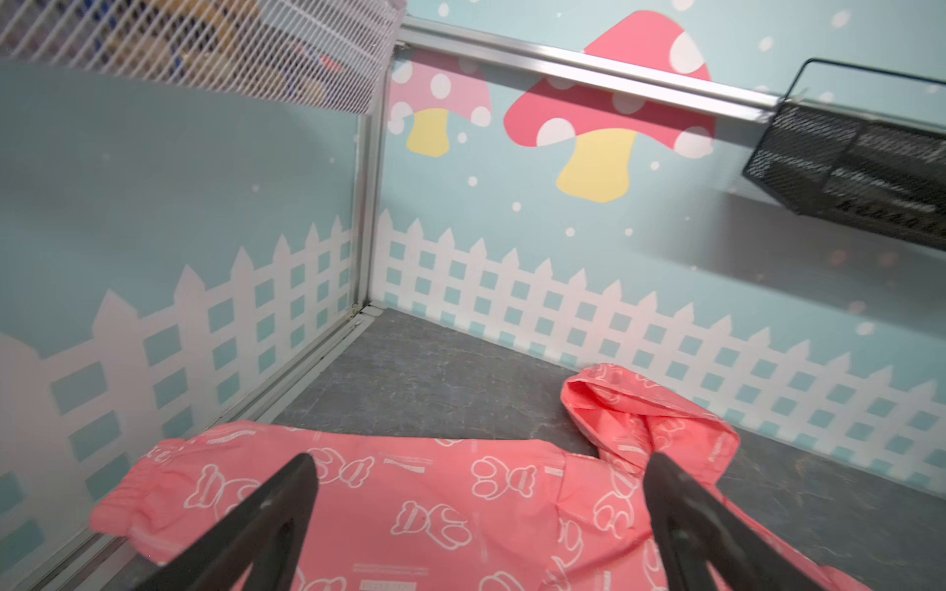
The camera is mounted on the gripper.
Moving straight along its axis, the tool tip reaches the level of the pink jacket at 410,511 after 12 cm.
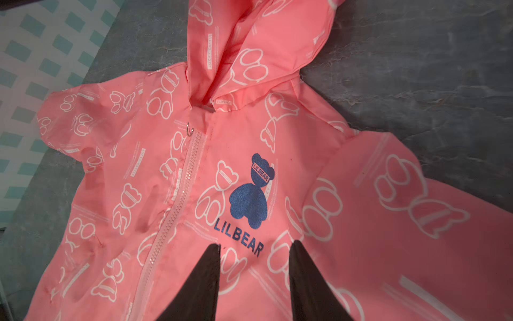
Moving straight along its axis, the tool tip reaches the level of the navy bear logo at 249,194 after 9 cm.
